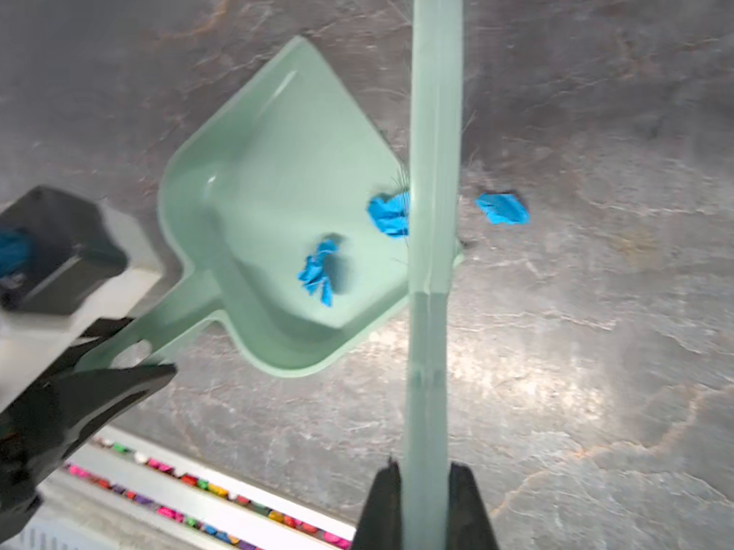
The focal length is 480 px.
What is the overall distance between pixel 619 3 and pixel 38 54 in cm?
36.6

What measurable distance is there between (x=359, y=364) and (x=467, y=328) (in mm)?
69

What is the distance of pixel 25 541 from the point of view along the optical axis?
43.7cm

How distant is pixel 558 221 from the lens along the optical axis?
0.23 meters

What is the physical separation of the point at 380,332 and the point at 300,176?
97 mm

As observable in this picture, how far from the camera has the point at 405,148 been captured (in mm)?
252

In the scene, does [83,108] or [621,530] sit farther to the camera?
[83,108]

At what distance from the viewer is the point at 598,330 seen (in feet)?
0.77

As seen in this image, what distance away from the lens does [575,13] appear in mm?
208

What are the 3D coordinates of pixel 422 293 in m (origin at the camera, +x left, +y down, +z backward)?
(-0.013, 0.003, -0.103)

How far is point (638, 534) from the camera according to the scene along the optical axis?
246 millimetres

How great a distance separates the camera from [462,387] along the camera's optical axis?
10.51 inches

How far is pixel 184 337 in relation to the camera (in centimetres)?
27.5

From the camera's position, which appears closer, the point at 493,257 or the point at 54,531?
the point at 493,257

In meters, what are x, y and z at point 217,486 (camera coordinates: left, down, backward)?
(0.098, 0.132, -0.353)

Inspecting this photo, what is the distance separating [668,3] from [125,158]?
0.33m
